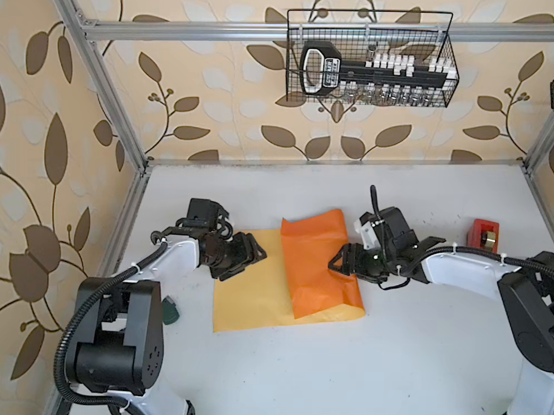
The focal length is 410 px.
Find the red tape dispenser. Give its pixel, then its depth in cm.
(483, 235), 97.9 cm
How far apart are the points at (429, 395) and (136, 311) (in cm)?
61.6
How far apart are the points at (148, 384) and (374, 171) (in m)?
0.884
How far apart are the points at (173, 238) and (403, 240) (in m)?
0.410
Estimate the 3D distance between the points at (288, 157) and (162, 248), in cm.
70.2
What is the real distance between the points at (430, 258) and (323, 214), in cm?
40.9
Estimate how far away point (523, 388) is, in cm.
60.0
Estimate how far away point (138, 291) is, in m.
0.484
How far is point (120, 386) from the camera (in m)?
0.471
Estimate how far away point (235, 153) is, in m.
1.239
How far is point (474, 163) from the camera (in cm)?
124.9
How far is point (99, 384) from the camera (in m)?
0.474
